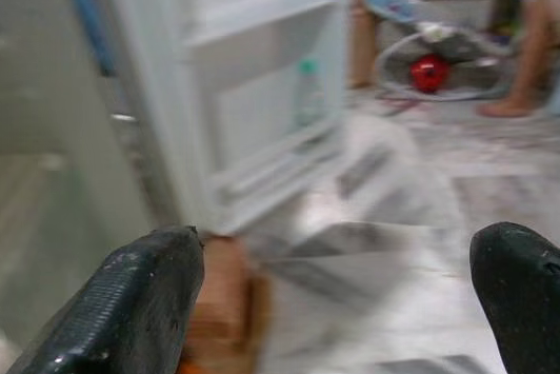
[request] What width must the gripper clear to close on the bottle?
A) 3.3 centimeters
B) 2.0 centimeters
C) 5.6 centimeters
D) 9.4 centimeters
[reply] C) 5.6 centimeters
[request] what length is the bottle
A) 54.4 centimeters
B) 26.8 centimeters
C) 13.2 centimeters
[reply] C) 13.2 centimeters
